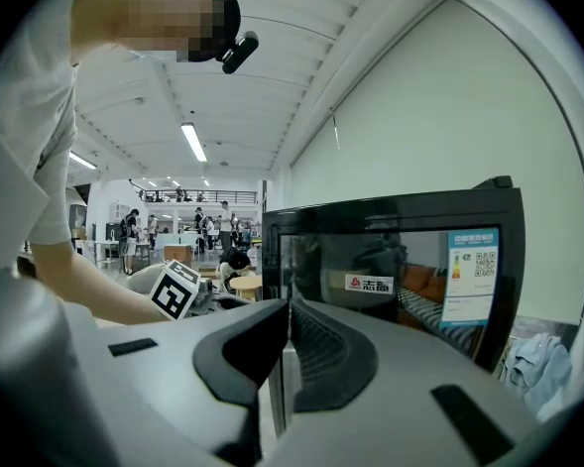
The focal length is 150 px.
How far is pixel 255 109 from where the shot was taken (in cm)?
177.0

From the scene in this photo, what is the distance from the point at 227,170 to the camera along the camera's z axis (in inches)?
131.68

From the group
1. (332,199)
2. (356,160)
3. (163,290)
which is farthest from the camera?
(332,199)

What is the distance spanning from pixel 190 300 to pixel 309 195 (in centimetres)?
221.3

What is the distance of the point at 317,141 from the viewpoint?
6.269 feet

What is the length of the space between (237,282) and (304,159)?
2143 millimetres

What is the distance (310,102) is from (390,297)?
7.267ft

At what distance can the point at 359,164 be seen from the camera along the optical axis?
121.7 cm

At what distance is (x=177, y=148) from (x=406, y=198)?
376.5 centimetres

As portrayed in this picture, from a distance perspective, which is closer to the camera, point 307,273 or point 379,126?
point 307,273

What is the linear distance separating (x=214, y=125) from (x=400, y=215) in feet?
9.54

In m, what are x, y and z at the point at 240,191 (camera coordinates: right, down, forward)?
(-1.632, -1.309, 4.485)

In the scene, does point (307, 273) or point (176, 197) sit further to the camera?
point (176, 197)

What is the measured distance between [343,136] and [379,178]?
722mm

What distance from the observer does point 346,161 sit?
1.38 metres

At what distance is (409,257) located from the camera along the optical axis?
0.14 meters

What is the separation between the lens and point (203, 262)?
12.258 ft

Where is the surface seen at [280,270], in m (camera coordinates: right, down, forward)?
(-0.020, 0.061, 0.246)

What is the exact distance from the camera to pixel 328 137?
1.64 m

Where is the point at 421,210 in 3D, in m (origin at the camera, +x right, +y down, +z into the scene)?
(0.142, -0.024, 0.132)

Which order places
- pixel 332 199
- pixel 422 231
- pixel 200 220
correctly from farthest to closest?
pixel 200 220 > pixel 332 199 > pixel 422 231

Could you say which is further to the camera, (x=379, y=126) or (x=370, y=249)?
(x=379, y=126)

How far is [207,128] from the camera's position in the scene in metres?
2.01
